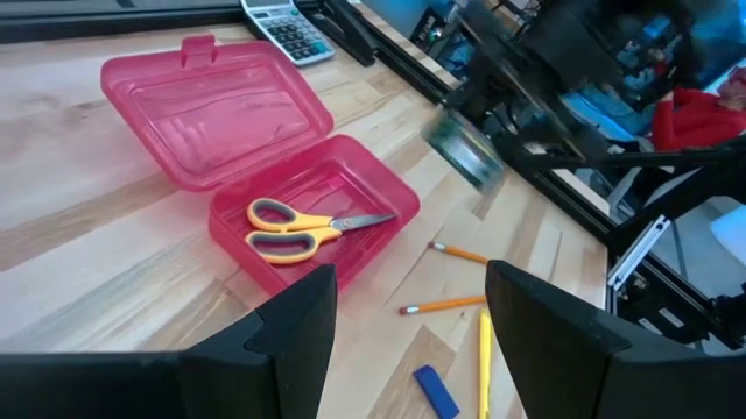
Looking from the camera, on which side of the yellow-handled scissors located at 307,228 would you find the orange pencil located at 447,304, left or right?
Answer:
Right.
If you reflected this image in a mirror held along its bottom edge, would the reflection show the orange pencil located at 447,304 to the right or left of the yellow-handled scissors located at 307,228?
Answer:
Right.
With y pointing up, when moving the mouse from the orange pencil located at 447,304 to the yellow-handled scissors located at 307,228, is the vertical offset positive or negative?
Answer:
Positive.
